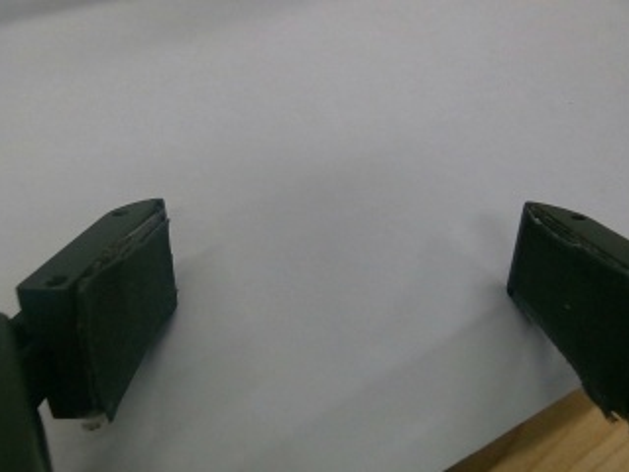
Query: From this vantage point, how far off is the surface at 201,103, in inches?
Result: approximately 5.5 in
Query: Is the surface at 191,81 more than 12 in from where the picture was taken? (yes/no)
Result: no
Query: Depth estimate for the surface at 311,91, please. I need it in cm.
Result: approximately 14.3 cm
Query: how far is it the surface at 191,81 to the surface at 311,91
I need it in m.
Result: approximately 0.041 m
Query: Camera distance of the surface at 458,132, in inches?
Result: approximately 5.2 in
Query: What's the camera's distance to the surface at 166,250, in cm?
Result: approximately 8.5 cm
